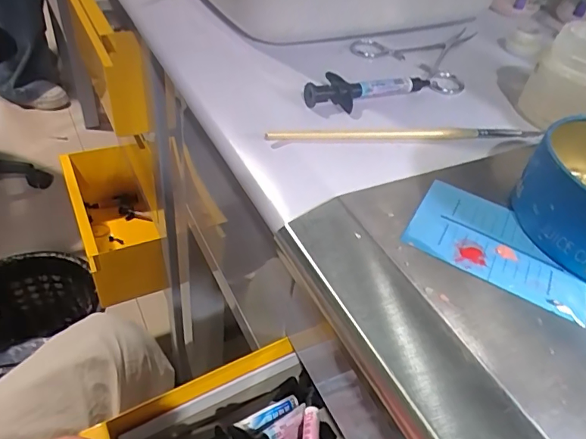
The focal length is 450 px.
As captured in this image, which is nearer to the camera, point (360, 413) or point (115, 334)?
point (360, 413)

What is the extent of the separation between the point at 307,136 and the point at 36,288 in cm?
87.5

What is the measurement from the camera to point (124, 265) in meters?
0.69

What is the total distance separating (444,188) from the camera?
0.805 feet

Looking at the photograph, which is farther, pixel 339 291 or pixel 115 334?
pixel 115 334

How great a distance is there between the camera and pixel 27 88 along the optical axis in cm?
155.0

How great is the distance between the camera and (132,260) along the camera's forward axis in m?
0.69

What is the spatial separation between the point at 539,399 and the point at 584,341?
40mm

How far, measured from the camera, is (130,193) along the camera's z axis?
2.909 ft

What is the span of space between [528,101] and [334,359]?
233 mm

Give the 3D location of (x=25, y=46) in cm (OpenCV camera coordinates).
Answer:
(-83.8, -54.2, 141.6)

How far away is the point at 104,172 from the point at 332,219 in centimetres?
75.2

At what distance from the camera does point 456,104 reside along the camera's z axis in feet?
1.10

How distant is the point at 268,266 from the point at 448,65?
379 mm

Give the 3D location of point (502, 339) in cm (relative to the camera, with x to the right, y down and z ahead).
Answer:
(8.2, 4.7, 17.6)

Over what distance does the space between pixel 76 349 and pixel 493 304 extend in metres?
0.43

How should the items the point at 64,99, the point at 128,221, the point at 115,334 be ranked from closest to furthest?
the point at 115,334 → the point at 128,221 → the point at 64,99

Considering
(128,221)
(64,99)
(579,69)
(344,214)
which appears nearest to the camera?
(344,214)

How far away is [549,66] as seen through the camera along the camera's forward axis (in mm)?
299

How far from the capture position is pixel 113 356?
0.46m

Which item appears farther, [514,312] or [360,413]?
[360,413]

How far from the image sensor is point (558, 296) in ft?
0.64

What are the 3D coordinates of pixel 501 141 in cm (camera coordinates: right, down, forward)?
(13.3, -5.0, 28.8)
